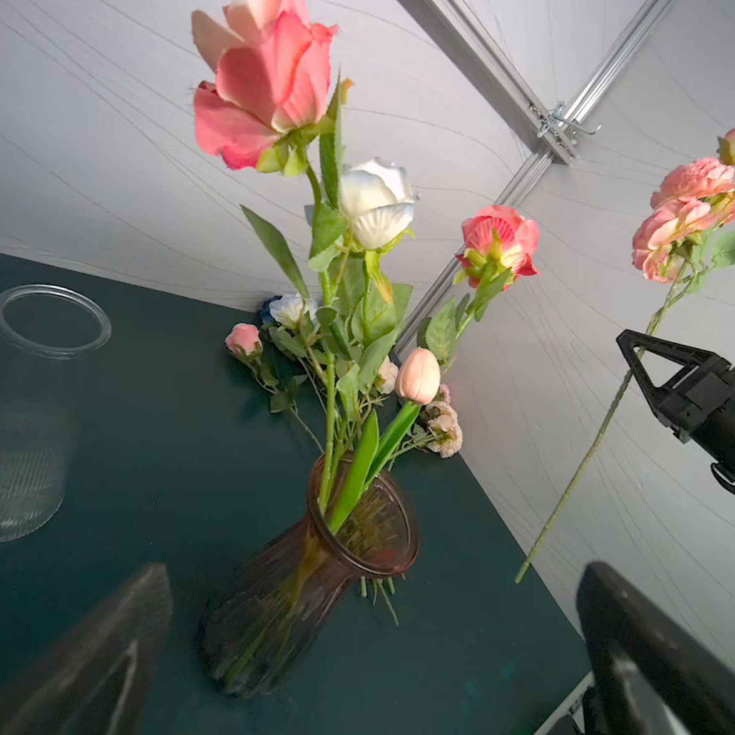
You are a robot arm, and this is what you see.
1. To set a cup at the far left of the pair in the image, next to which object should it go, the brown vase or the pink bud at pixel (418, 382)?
The brown vase.
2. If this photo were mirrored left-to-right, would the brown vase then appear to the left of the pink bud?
No.
